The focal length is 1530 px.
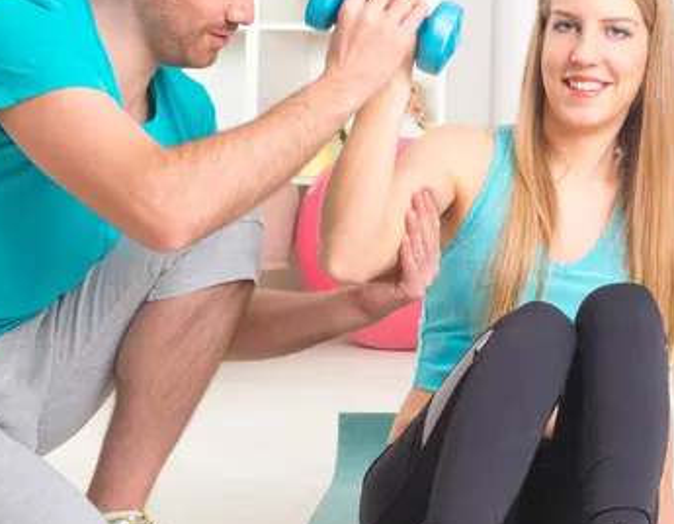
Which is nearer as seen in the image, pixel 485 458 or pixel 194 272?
pixel 485 458

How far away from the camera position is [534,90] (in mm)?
2015

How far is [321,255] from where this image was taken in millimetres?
1771

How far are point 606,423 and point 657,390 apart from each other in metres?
0.07

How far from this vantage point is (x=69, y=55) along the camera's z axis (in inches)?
63.7

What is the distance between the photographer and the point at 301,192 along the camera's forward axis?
513 cm

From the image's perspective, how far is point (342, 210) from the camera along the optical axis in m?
1.74

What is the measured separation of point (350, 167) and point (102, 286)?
39cm

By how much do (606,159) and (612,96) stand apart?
0.33 ft

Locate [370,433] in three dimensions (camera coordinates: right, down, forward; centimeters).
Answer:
(6, 31, 279)

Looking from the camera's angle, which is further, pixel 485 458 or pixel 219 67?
pixel 219 67

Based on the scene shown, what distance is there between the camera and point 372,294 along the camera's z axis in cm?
187

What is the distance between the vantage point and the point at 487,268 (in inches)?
75.5

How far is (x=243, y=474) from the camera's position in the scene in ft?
9.09

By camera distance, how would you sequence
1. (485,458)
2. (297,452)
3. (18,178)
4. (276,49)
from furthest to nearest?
(276,49)
(297,452)
(18,178)
(485,458)

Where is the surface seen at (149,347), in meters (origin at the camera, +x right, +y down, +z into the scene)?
(-0.24, 0.11, 1.93)

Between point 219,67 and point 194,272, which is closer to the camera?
point 194,272

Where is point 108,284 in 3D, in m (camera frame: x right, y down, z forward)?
(-0.29, 0.03, 1.92)

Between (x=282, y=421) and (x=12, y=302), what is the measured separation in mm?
1584

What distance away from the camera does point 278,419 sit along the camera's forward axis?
3.37 metres

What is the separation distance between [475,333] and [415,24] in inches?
18.3

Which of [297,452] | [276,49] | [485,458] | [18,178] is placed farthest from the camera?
[276,49]

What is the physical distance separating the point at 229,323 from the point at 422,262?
32cm
